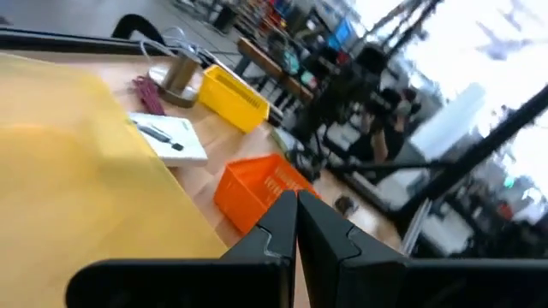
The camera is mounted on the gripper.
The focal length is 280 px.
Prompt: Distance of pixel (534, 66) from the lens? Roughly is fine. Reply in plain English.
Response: The depth of pixel (534, 66) is 119 in.

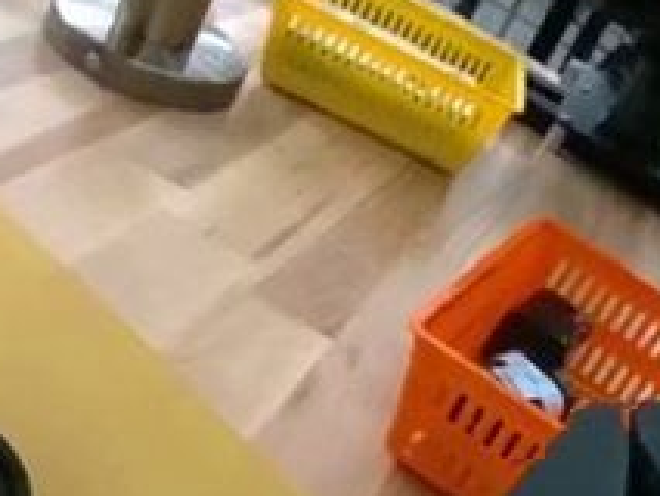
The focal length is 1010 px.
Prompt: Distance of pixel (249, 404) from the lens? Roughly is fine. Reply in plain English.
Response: The depth of pixel (249, 404) is 14 in.

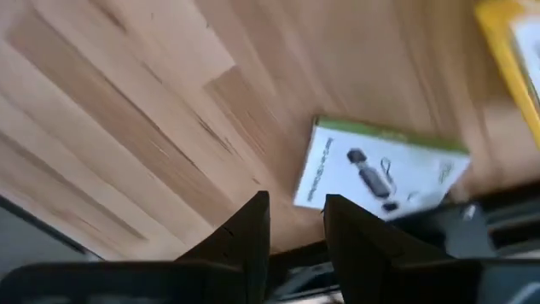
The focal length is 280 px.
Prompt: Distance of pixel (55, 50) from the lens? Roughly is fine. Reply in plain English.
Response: The depth of pixel (55, 50) is 8 in.

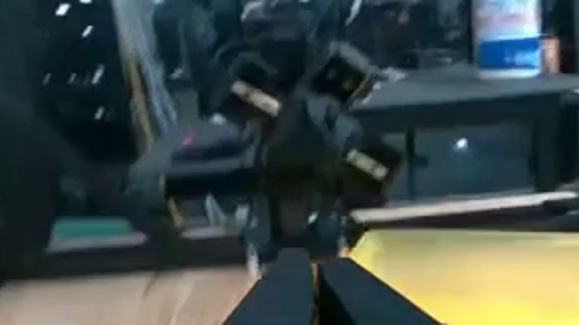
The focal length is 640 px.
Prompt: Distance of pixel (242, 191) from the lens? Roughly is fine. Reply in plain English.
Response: The depth of pixel (242, 191) is 42 in.

